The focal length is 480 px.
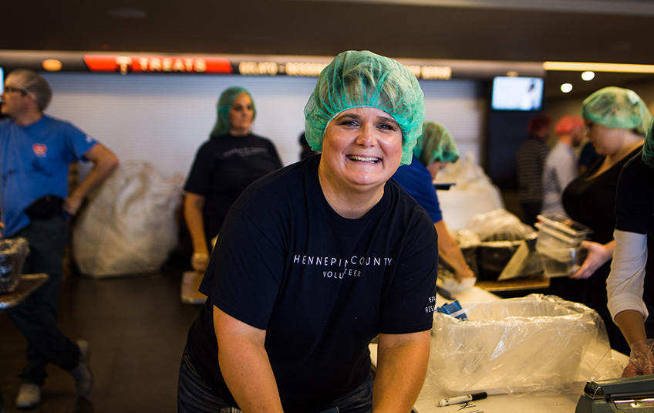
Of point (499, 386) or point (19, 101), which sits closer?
point (499, 386)

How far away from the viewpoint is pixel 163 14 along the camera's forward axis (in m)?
3.99

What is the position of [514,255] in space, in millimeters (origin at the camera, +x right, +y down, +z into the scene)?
(948, 245, 2432)

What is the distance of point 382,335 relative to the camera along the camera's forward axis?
114cm

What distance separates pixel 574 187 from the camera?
7.85ft

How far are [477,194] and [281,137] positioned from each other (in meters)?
2.30

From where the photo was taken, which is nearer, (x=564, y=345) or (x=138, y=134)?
(x=564, y=345)

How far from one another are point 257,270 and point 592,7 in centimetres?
430

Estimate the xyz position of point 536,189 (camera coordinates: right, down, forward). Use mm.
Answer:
(2106, -171, 4844)

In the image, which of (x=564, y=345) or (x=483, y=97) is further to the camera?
(x=483, y=97)

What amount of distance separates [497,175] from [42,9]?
4907 millimetres

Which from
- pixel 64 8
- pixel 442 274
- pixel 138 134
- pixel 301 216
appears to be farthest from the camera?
pixel 138 134

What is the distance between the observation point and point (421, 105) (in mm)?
1136

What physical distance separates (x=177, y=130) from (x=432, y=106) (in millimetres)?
3018

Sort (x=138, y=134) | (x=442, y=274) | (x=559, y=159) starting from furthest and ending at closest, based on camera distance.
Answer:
1. (x=138, y=134)
2. (x=559, y=159)
3. (x=442, y=274)

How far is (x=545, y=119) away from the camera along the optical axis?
4.82 meters

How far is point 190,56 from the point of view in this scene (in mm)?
5336

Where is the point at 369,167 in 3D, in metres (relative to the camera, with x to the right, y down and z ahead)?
(0.09, -0.08, 0.99)

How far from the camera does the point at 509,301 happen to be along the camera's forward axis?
1.56m

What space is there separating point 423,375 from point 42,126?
234cm

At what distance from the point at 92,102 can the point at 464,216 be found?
422 centimetres

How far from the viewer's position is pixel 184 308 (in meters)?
3.99

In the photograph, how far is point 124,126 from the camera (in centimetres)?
546
